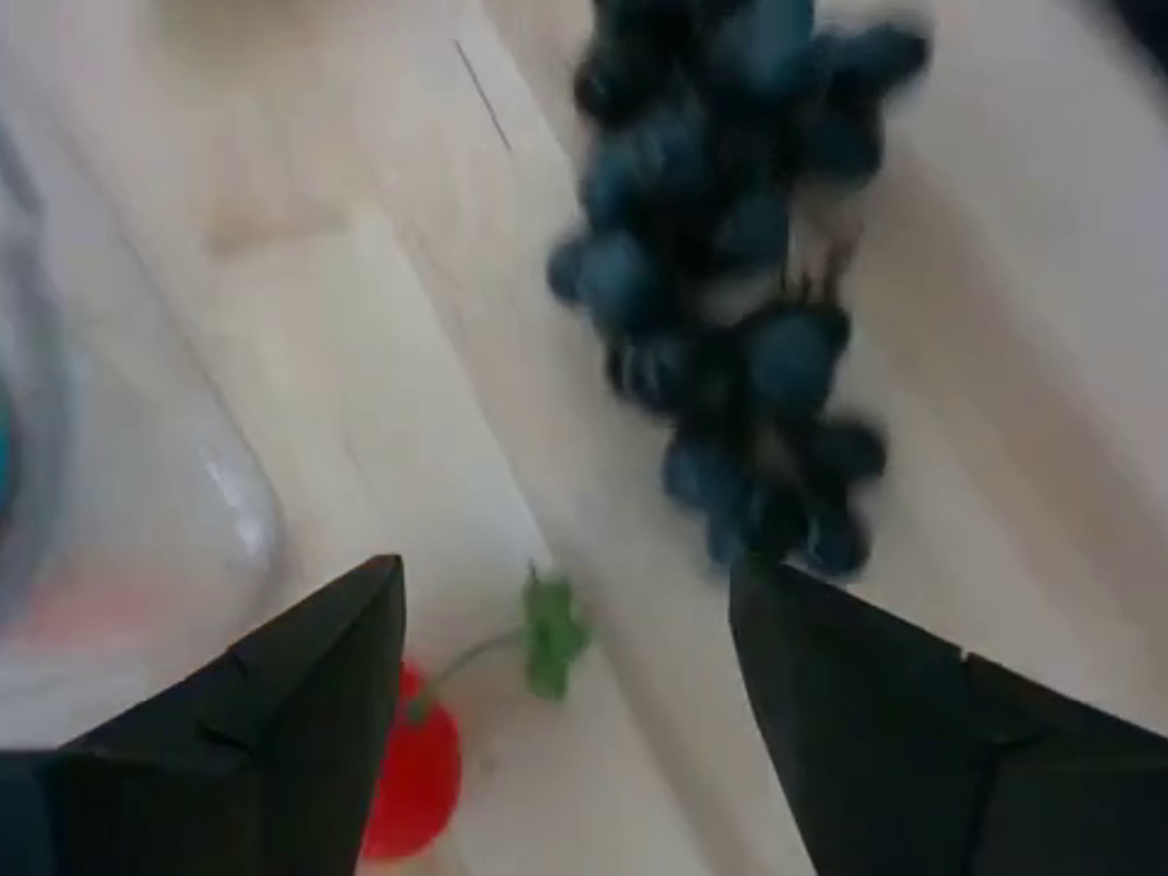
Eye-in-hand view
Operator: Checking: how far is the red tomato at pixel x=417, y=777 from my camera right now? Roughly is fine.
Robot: The red tomato at pixel x=417, y=777 sits about 15cm away.
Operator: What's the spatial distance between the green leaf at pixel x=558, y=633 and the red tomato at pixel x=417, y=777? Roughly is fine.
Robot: ~4cm
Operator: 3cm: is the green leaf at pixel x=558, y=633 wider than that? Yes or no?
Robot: no
